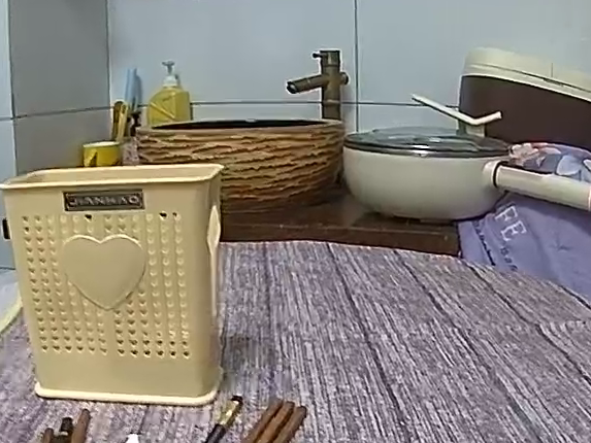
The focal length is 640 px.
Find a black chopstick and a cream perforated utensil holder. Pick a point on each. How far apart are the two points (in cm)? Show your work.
Black chopstick: at (227, 417), depth ≈ 40.2 cm
Cream perforated utensil holder: at (112, 250), depth ≈ 40.3 cm
Gap in the image plane ≈ 13.0 cm
Depth gap = 40.3 - 40.2 = 0.1 cm
Total distance = √(gap in the image plane² + depth gap²) = √(13.0² + 0.1²) = 13.0 cm
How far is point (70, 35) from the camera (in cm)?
129.1
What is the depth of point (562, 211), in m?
0.820
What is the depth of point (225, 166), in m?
1.019
